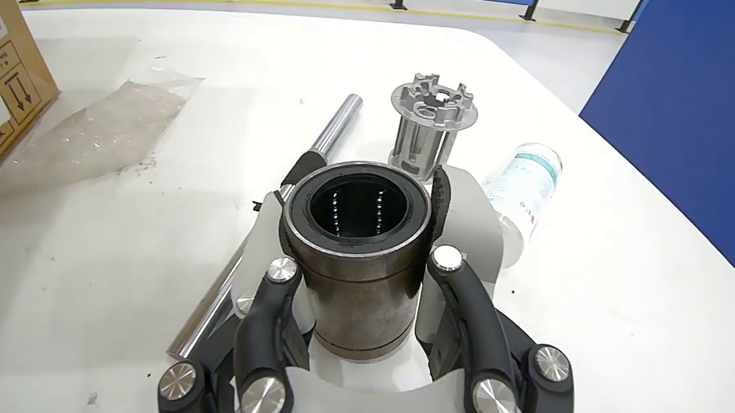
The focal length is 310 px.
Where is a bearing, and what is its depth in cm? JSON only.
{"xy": [359, 271], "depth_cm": 9.0}
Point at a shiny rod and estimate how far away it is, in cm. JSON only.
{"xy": [330, 129], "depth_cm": 24.0}
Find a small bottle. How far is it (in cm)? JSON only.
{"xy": [524, 187], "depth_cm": 17.5}
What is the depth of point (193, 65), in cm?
29.8
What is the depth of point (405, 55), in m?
0.389
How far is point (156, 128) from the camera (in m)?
0.225
